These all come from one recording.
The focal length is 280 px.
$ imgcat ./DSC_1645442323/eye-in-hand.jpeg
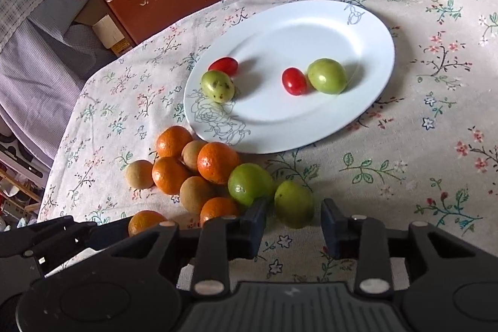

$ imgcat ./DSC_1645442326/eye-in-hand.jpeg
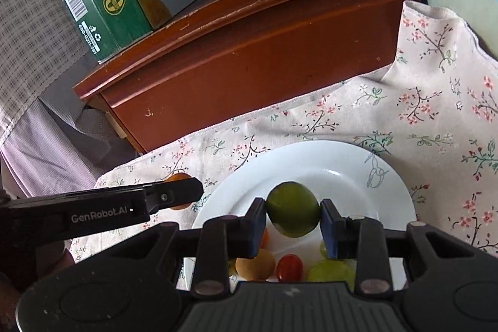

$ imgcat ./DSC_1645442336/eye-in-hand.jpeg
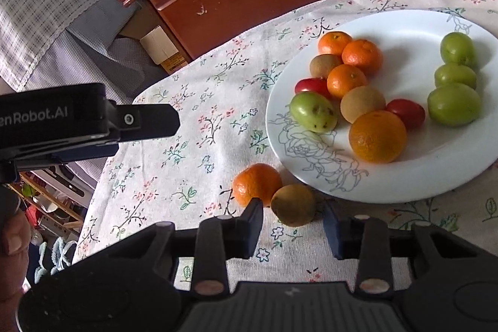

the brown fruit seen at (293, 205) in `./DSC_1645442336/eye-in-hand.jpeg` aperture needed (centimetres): 2.4
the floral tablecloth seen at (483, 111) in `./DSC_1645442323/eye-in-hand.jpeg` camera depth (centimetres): 17.6
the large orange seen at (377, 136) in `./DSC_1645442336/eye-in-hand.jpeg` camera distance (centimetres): 15.6
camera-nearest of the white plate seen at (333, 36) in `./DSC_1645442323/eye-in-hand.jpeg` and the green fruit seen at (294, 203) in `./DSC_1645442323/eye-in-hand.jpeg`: green fruit
